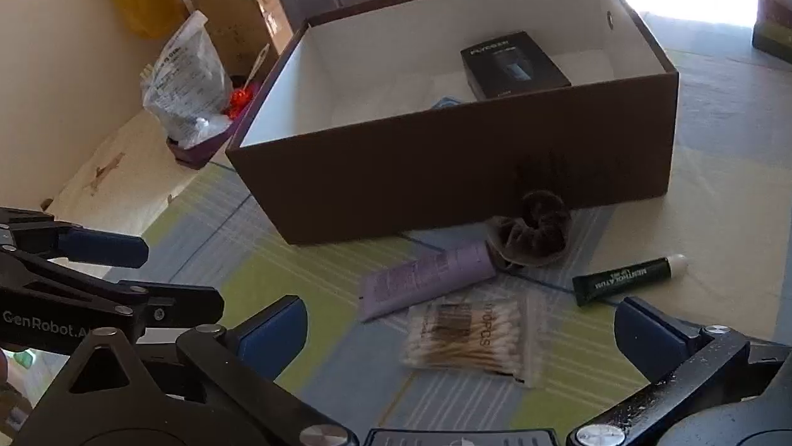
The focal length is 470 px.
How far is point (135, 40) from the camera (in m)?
1.400
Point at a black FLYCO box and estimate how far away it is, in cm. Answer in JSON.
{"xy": [510, 64], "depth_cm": 46.7}
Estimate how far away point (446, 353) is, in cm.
29.2
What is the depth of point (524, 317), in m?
0.317
